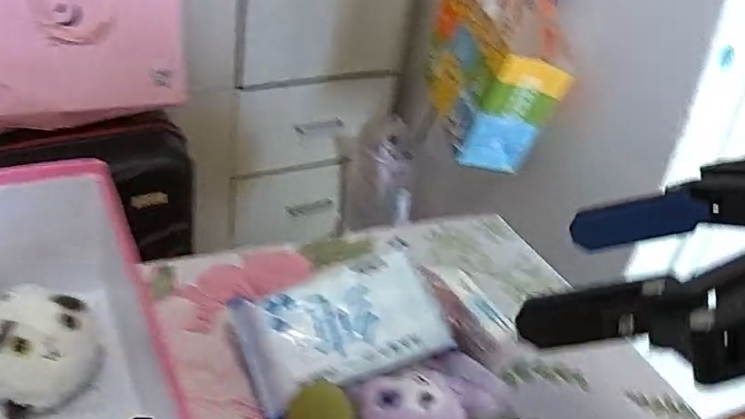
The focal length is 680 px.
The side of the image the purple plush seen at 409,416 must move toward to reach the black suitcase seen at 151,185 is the left.
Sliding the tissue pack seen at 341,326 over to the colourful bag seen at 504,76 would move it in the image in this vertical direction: up.
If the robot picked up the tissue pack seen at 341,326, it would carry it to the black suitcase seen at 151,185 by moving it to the left in the frame.
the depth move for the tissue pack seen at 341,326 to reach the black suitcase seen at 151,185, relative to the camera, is farther
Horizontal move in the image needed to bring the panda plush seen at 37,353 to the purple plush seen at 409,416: right.
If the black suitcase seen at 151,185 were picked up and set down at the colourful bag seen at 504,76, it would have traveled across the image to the right.
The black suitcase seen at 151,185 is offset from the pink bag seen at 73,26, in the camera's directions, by 100mm right, 214mm down and 85mm forward.
